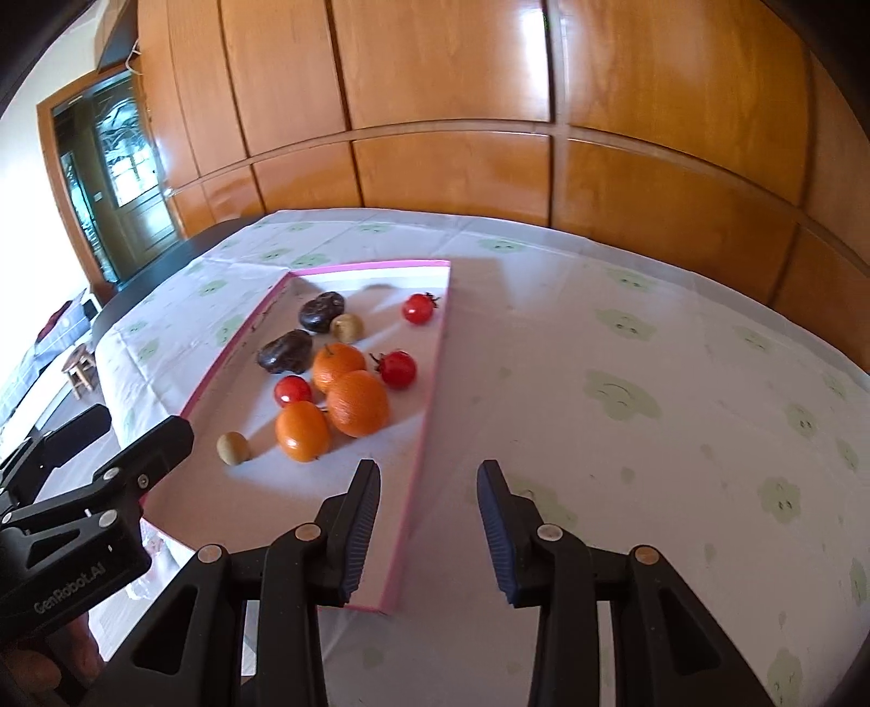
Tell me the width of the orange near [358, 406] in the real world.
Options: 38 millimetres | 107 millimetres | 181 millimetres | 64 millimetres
38 millimetres
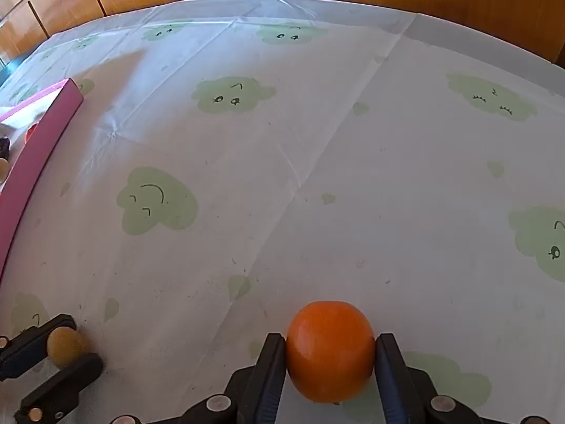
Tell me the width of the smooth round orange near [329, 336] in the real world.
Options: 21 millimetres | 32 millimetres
32 millimetres
